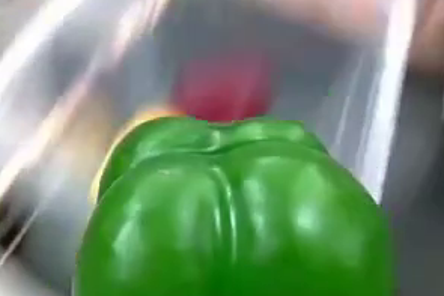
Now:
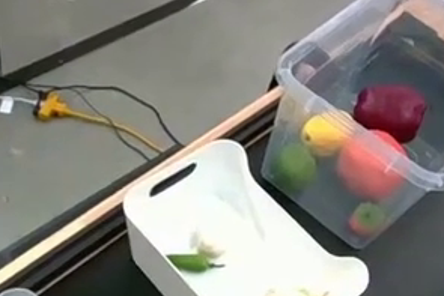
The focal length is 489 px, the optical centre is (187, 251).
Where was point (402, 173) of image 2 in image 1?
out of view
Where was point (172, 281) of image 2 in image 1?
out of view
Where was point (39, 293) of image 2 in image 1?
out of view
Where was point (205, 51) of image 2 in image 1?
hidden
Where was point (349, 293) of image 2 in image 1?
out of view
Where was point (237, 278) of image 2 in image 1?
out of view
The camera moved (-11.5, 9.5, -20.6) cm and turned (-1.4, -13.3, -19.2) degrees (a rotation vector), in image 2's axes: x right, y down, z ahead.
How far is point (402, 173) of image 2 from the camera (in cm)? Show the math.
In image 1: out of view, so can't triangulate
Depth ≈ 39.7 cm
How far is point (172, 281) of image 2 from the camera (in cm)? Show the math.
In image 1: out of view, so can't triangulate
Depth ≈ 42.0 cm
